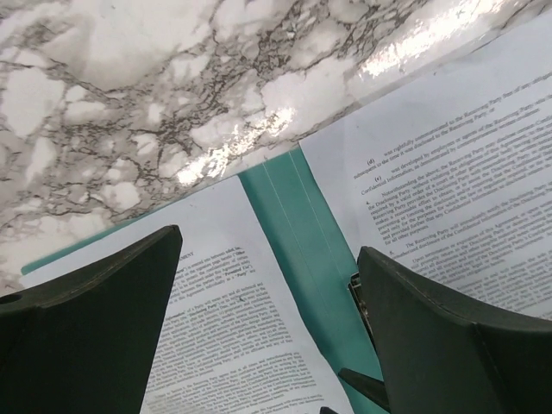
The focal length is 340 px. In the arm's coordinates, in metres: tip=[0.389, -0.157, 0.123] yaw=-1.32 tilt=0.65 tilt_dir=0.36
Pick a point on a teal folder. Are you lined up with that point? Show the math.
Teal folder: pixel (315, 259)
Where the gripper would land if it went straight down: (281, 204)
Gap right in the picture ≈ 0.026 m
Gap up in the picture ≈ -0.043 m
Picture right, in the arm's axes = (cos(yaw), sin(yaw)) = (cos(-1.32), sin(-1.32)) = (0.248, -0.969)
Picture up, in the arm's axes = (-sin(yaw), cos(yaw)) = (0.969, 0.248)
Move = gap right × picture right + gap up × picture up = 0.026 × (0.248, -0.969) + (-0.043) × (0.969, 0.248) = (-0.035, -0.036) m
New position = tip + move = (0.389, -0.157) + (-0.035, -0.036) = (0.354, -0.193) m
Distance to move = √((-0.035)² + (-0.036)²) = 0.050 m
Lined up (within 0.02 m)? 0.050 ≥ 0.02, so no
